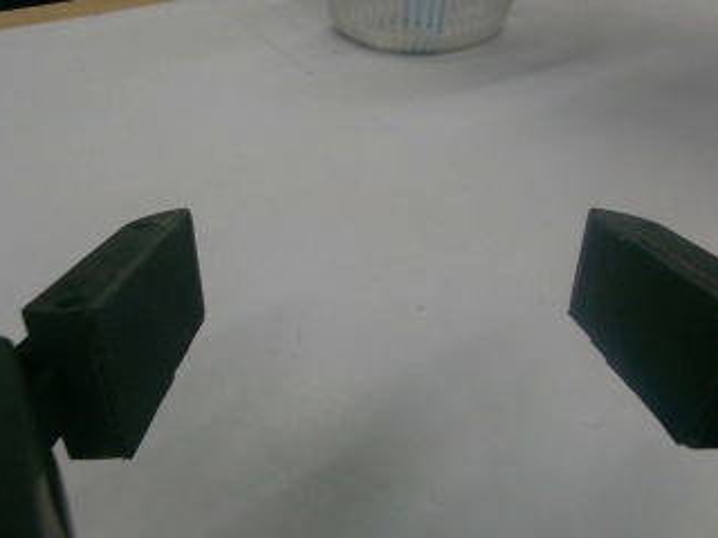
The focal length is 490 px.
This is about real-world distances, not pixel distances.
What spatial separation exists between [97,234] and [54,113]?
0.103 meters

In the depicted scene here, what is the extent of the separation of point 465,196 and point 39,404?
0.178 m

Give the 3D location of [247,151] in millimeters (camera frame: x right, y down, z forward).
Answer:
(-52, -55, 228)

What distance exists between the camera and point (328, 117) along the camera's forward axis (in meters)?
0.252

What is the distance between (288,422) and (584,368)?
0.305 ft

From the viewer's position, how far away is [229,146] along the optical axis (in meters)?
0.230

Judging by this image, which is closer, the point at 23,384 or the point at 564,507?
the point at 23,384

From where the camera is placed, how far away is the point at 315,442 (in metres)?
0.133

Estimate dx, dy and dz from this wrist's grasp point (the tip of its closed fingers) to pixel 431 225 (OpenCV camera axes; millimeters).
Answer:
(24, -13, 88)

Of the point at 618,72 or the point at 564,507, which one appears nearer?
the point at 564,507

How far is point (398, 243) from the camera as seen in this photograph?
189mm

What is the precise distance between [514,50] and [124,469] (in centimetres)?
32.1

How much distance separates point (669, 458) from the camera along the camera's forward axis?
133mm

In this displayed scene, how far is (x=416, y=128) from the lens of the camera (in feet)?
0.809

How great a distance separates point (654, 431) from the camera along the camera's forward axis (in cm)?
13.8

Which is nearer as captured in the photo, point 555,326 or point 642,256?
point 642,256

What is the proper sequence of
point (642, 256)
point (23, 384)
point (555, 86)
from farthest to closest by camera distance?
1. point (555, 86)
2. point (642, 256)
3. point (23, 384)

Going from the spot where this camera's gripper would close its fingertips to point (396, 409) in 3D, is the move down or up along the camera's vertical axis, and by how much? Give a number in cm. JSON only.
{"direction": "down", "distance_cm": 4.5}

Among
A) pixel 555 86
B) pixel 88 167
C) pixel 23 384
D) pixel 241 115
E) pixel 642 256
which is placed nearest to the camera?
pixel 23 384

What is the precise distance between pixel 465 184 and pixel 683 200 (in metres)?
0.097

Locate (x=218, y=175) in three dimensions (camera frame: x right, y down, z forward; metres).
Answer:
(-0.061, -0.041, 0.214)

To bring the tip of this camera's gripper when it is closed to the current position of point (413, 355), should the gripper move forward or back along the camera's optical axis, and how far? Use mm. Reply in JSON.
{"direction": "forward", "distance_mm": 46}

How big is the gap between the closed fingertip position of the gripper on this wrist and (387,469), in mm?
61

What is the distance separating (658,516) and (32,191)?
246mm

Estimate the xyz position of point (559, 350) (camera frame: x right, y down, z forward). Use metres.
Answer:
(0.065, 0.027, 0.157)

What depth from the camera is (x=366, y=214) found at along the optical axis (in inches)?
7.86

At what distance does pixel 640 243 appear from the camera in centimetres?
8.5
